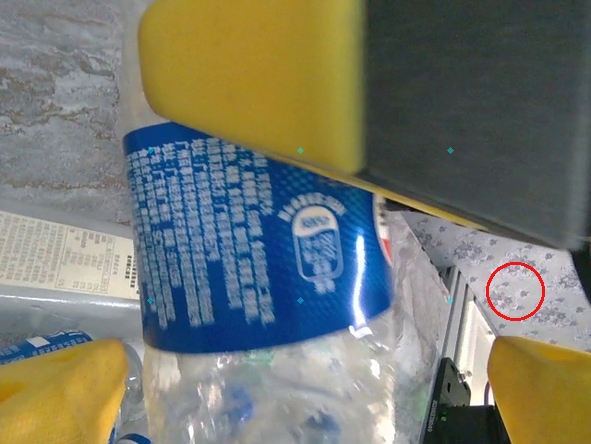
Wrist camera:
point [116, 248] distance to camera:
19.0 cm
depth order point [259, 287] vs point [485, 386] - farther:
point [485, 386]
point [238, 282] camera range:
6.0 cm
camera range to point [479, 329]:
64.7 cm
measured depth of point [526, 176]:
4.4 cm
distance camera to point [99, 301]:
17.6 cm
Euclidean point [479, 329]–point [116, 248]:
64.6 cm
